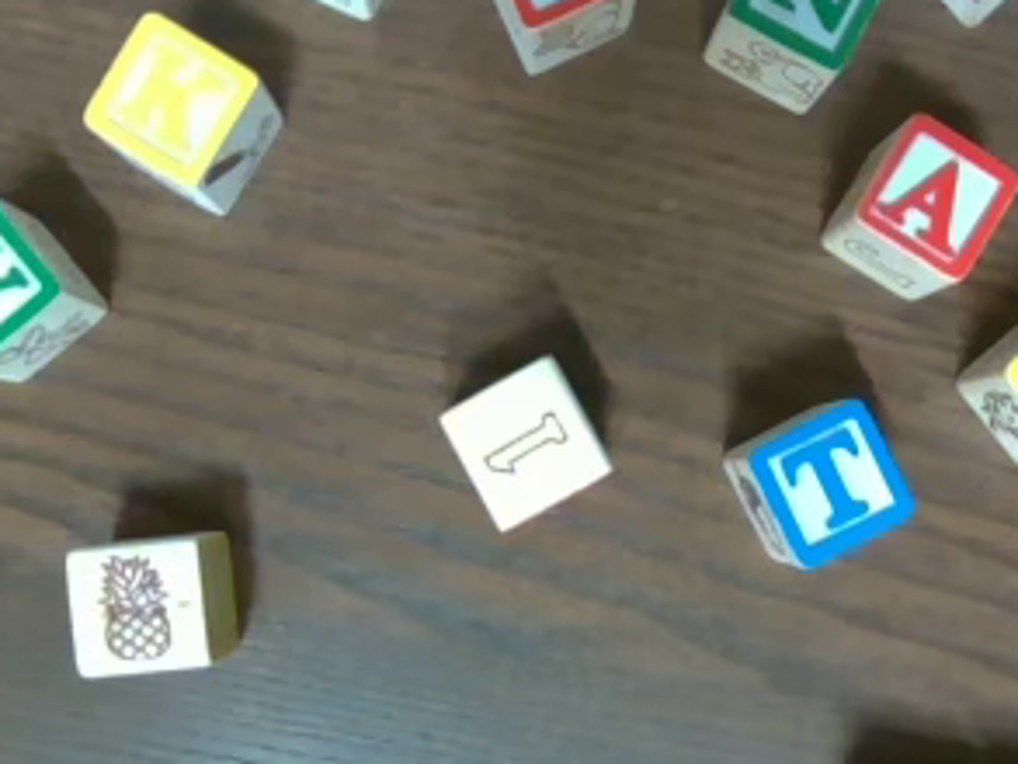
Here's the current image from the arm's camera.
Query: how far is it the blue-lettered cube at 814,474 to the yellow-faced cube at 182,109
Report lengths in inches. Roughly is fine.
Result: 6 in
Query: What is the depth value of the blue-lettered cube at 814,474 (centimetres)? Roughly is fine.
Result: 26 cm
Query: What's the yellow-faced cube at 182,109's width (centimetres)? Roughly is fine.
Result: 4 cm
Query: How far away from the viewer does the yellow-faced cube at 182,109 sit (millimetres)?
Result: 253 mm
